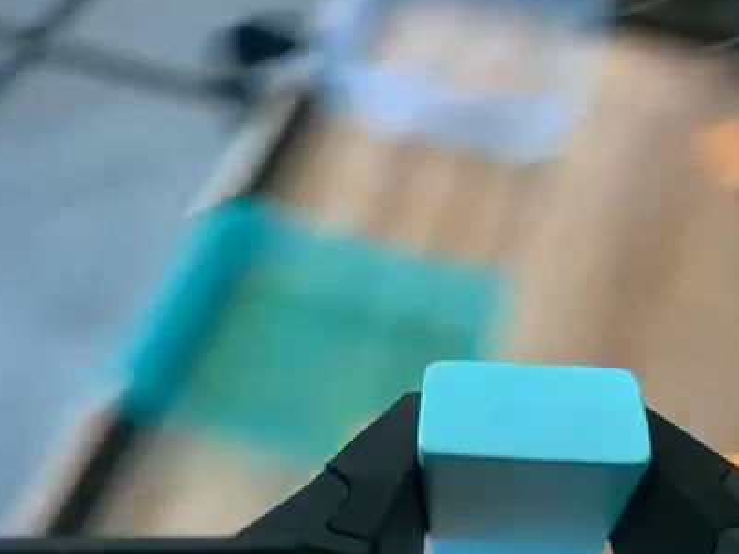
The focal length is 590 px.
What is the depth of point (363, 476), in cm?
7.2
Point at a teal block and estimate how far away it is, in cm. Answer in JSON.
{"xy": [535, 437], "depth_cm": 7.4}
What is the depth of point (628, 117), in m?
0.48
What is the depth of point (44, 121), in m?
1.67
